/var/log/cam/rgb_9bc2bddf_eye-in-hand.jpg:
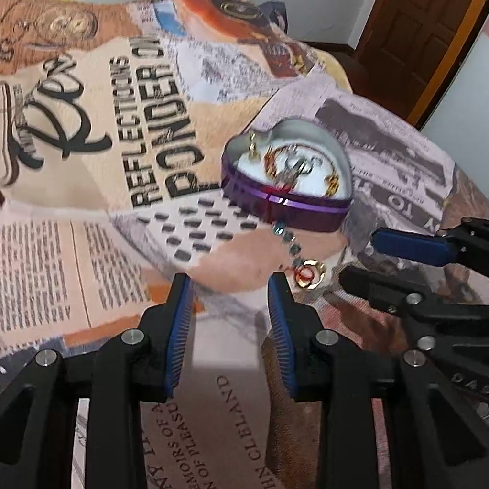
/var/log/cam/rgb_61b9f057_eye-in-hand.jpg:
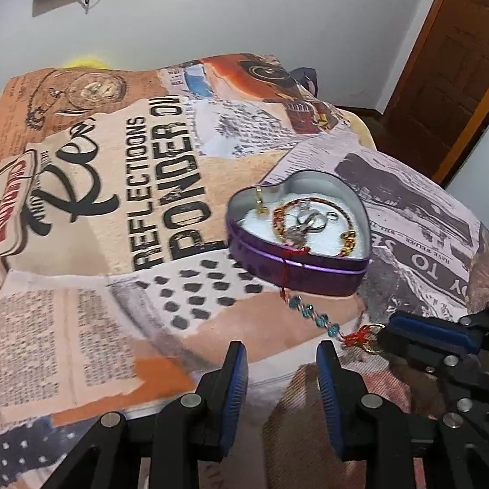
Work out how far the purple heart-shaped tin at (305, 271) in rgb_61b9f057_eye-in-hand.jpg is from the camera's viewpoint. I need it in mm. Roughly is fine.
164

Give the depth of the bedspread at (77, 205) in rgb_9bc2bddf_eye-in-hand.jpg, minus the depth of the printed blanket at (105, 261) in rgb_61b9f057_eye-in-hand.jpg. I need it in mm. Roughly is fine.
26

